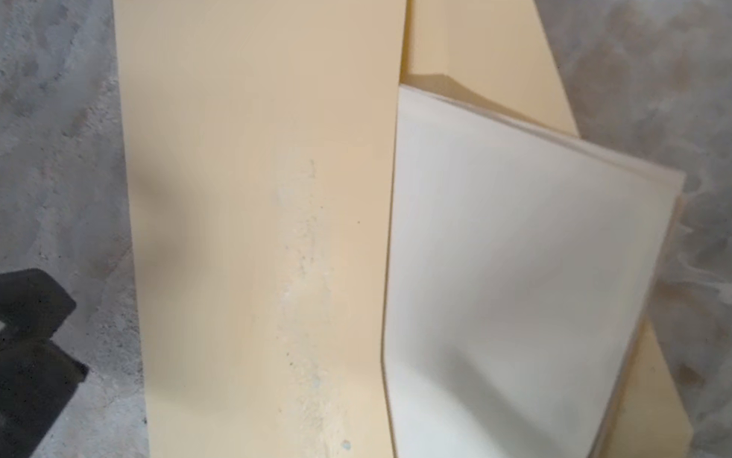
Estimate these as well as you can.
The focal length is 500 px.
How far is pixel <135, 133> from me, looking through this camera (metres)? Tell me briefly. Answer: The depth is 0.176m.
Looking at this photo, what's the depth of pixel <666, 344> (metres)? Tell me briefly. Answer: Roughly 0.099m from the viewpoint.
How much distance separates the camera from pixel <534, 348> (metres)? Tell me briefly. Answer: 0.102m.
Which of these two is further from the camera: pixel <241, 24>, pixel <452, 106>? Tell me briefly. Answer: Pixel <241, 24> is further away.
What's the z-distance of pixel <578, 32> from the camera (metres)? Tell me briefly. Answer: It's 0.103m away.
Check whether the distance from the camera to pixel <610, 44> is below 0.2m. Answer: Yes
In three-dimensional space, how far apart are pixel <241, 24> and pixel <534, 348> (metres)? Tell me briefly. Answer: I'd say 0.114m.
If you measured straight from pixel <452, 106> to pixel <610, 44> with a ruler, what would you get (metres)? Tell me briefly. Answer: Straight line: 0.037m.
